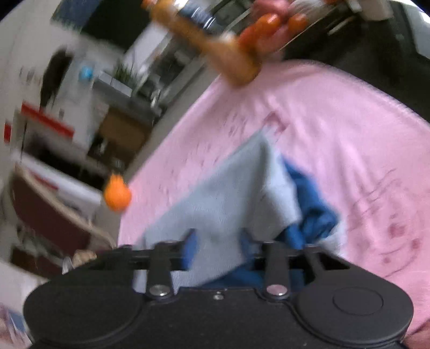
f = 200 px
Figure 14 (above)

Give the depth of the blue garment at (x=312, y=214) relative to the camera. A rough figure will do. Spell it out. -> one hundred fifty-seven millimetres
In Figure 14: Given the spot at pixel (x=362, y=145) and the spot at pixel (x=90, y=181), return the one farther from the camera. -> the spot at pixel (x=90, y=181)
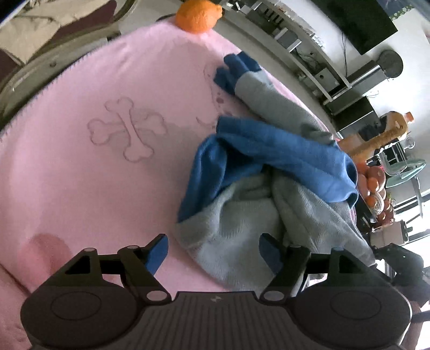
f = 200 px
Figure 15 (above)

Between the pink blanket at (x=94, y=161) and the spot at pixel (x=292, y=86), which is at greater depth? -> the spot at pixel (x=292, y=86)
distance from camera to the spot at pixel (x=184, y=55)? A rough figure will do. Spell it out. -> two hundred ninety-four millimetres
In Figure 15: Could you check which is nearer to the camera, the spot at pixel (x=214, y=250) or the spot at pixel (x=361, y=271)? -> the spot at pixel (x=361, y=271)
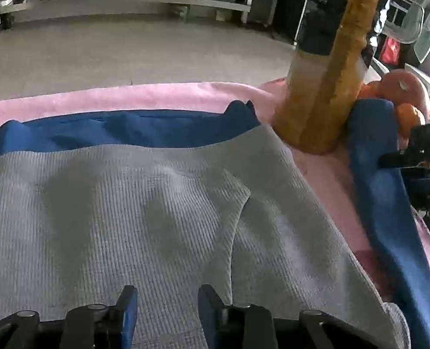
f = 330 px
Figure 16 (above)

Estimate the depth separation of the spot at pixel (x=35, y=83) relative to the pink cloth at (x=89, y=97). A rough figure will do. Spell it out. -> seven hundred eighty-seven millimetres
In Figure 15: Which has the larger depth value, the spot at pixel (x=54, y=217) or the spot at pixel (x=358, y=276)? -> the spot at pixel (x=54, y=217)
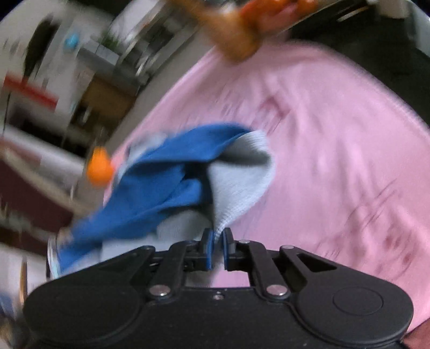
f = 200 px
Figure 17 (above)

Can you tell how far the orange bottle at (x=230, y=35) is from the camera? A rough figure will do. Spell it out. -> two hundred ninety-five millimetres
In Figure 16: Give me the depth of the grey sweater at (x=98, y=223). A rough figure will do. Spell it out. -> two hundred twenty-six millimetres
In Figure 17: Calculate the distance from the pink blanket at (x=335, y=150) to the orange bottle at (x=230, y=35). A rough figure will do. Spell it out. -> two hundred eighty-five millimetres
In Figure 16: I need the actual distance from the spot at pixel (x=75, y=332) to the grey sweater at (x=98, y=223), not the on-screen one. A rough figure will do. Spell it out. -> one hundred sixty millimetres
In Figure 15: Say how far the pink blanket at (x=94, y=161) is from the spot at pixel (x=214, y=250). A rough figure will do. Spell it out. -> one hundred forty-three millimetres
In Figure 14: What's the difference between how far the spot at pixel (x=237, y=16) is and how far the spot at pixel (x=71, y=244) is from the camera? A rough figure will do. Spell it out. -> nine hundred twenty-two millimetres
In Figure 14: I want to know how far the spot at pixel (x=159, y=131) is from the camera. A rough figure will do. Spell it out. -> two thousand ninety-six millimetres
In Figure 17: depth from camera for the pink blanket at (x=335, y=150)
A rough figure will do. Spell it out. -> one hundred eighty millimetres
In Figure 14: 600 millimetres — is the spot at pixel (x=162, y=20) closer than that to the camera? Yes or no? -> yes
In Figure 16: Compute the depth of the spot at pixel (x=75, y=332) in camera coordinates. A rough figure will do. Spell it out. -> seventy-three millimetres
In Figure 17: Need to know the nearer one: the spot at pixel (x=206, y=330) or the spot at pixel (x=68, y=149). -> the spot at pixel (x=206, y=330)
